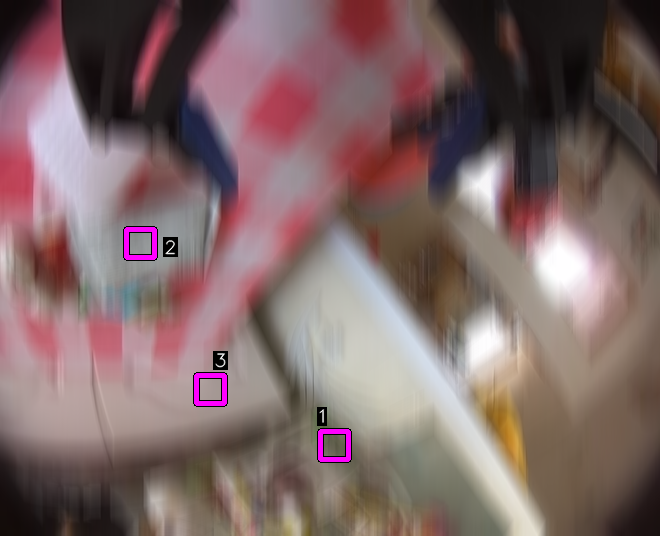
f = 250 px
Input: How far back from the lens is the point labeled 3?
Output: 40.9 centimetres.
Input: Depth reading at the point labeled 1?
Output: 52.3 centimetres.
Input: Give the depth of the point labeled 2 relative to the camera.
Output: 16.6 centimetres.
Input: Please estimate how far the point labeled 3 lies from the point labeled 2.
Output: 36.2 centimetres.
